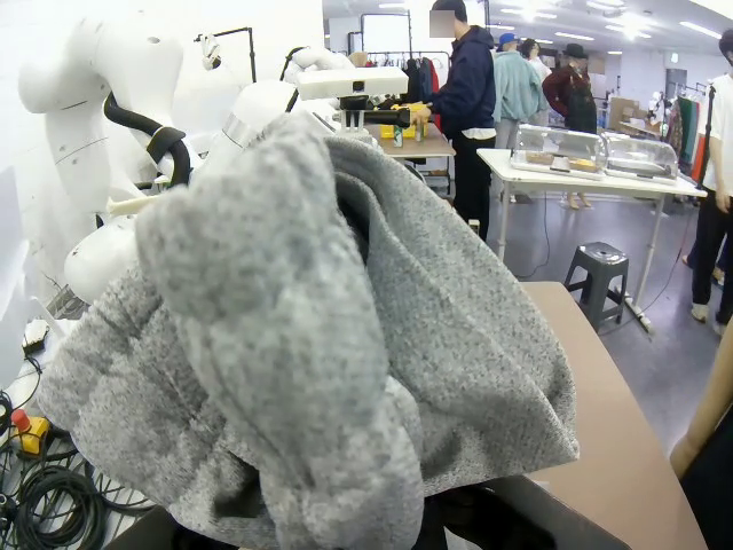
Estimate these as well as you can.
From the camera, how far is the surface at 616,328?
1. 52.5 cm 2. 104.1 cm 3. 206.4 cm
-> 3
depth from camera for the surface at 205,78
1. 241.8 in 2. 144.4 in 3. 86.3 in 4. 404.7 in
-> 3
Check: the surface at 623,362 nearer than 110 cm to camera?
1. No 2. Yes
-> 1
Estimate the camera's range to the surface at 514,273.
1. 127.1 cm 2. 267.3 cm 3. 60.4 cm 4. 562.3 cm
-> 2
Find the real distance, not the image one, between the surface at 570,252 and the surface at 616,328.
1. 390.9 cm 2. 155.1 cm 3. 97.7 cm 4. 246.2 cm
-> 3
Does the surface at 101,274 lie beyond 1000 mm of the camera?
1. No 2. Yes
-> 1
